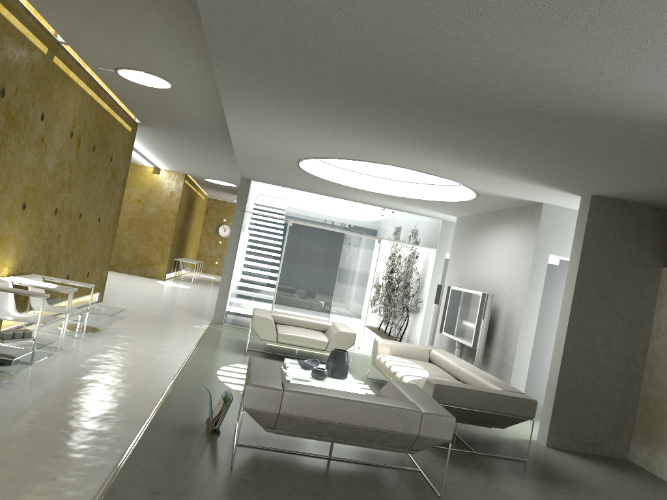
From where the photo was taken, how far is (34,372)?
520cm

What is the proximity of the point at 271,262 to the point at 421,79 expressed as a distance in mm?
7390

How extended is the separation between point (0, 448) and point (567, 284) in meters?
5.38

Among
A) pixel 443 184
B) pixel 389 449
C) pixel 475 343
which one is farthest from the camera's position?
pixel 443 184

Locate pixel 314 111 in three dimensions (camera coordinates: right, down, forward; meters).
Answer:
(-0.16, -1.17, 4.89)

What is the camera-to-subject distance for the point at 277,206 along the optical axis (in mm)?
10709

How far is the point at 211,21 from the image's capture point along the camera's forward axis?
10.9 ft

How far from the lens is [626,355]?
6181 millimetres

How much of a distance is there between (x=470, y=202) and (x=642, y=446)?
3.75 meters

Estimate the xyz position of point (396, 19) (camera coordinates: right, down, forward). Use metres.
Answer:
(0.31, -1.13, 2.83)

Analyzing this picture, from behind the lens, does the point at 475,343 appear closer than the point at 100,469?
No

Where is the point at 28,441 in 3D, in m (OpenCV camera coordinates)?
(-1.92, 1.21, 3.64)

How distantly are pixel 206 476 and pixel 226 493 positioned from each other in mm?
243

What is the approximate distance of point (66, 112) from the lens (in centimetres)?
702

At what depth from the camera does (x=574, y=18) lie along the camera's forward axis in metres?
2.49

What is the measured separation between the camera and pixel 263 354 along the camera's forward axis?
827 centimetres

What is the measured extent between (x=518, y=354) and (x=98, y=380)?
4797mm

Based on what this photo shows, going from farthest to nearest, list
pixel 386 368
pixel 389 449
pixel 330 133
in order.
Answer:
pixel 386 368, pixel 330 133, pixel 389 449

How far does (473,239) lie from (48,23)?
653 cm

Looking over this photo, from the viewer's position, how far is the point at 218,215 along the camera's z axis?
83.4ft

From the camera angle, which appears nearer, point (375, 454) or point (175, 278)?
point (375, 454)

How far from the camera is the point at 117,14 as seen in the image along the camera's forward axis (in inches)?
205

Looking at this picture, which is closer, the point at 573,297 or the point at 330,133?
the point at 330,133
